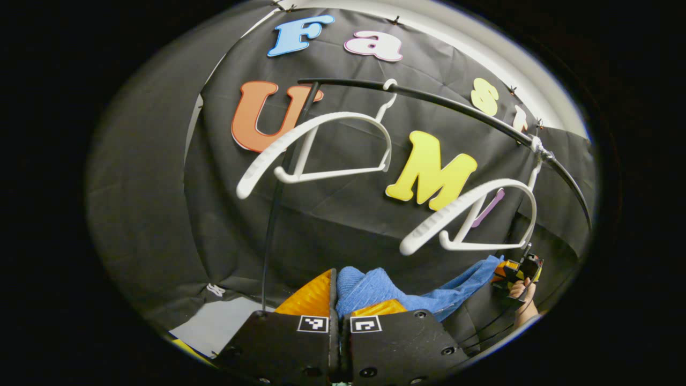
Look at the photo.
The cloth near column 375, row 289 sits 3.6 inches from the camera.
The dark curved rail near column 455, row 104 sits 5.8 inches from the camera.
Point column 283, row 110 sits 19.3 inches from the camera.
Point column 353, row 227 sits 25.2 inches from the camera.
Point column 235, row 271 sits 30.9 inches from the camera.
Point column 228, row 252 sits 28.0 inches from the camera.
